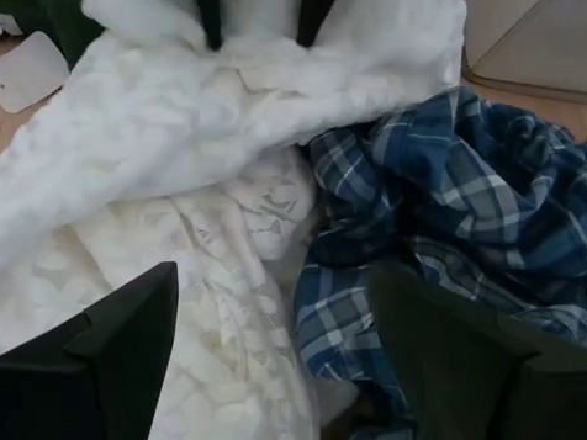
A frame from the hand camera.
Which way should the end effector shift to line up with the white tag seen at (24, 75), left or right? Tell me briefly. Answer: left
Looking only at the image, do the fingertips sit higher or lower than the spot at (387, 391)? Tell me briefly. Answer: The fingertips are higher in the image.
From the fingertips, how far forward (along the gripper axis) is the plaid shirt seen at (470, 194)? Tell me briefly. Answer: Around 64 mm to go.
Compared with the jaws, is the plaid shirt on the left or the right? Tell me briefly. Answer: Pretty sure it's right.
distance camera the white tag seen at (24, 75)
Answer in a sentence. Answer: The camera is 250 mm from the white tag seen at (24, 75).
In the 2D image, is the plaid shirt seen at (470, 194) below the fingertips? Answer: No.
